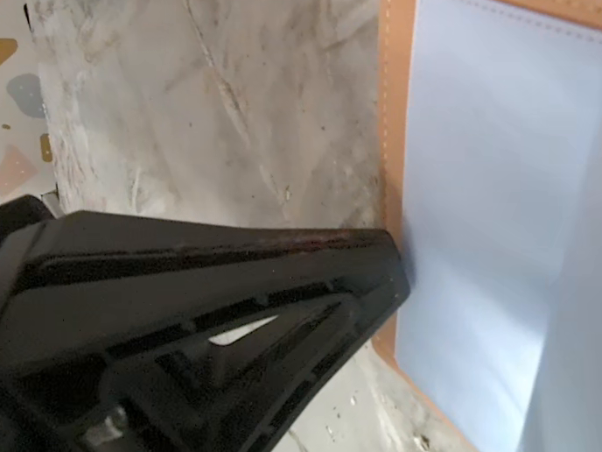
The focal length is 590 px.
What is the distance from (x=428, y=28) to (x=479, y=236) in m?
0.042

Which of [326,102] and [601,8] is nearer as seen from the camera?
[601,8]

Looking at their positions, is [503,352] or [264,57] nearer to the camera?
[503,352]

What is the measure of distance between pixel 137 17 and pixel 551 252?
248 millimetres

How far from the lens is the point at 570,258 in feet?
0.324

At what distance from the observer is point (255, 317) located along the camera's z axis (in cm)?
13.3

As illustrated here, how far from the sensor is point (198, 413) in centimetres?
15.5

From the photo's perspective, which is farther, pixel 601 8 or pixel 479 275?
pixel 479 275

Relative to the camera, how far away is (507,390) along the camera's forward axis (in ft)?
0.402

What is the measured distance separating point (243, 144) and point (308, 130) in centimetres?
4.8

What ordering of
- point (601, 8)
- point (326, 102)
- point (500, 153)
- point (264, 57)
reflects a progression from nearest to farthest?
point (601, 8) → point (500, 153) → point (326, 102) → point (264, 57)

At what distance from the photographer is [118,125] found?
0.368 metres

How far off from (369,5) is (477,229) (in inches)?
2.44

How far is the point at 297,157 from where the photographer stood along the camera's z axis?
0.196 m

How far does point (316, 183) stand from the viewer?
0.188m

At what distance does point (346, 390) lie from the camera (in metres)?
0.199

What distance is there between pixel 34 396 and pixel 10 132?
544 millimetres

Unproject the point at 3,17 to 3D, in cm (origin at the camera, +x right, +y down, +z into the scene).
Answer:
(-24.1, -16.7, 58.0)

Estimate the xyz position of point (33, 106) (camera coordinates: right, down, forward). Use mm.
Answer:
(-231, -103, 616)

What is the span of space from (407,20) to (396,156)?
29 mm

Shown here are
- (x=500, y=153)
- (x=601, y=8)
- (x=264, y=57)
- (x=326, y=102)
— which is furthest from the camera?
(x=264, y=57)

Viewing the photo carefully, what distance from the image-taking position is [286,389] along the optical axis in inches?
5.83

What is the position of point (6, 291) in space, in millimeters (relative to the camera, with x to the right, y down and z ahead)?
(-57, 12, 141)
